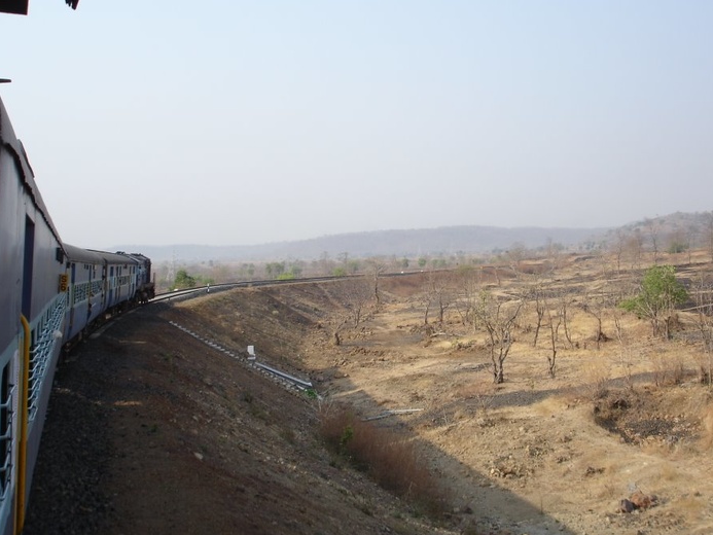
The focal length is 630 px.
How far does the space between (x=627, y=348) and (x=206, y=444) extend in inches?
906

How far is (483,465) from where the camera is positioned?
58.0ft

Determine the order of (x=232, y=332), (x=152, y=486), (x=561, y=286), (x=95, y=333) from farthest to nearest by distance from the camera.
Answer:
(x=561, y=286) > (x=232, y=332) > (x=95, y=333) > (x=152, y=486)

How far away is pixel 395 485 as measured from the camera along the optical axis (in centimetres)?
1523

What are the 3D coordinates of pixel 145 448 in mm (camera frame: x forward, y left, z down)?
(9184, 3056, 2623)

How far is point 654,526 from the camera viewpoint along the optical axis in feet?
43.8

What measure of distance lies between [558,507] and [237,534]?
1021 cm

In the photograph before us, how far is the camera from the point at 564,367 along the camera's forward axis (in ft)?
88.5

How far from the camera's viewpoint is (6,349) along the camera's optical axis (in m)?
3.25

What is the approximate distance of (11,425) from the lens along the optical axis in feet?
11.5

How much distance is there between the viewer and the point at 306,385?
27602 mm

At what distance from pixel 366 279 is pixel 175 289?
28277 millimetres

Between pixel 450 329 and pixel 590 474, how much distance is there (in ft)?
93.8

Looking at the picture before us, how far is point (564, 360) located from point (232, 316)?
66.3 feet

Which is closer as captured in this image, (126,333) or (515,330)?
(126,333)

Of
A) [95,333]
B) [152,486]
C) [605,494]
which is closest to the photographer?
[152,486]

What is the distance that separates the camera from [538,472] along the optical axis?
16.9 meters

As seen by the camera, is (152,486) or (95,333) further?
(95,333)

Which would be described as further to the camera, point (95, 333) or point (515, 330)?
point (515, 330)

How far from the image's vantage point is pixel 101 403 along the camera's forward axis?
11.2 m

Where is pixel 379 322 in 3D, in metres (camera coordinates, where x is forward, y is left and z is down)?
(53.56, -1.95, 4.72)

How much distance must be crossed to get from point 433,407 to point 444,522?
9.59 m

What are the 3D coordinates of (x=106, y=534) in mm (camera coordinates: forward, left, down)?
(6622, 2612, 2795)
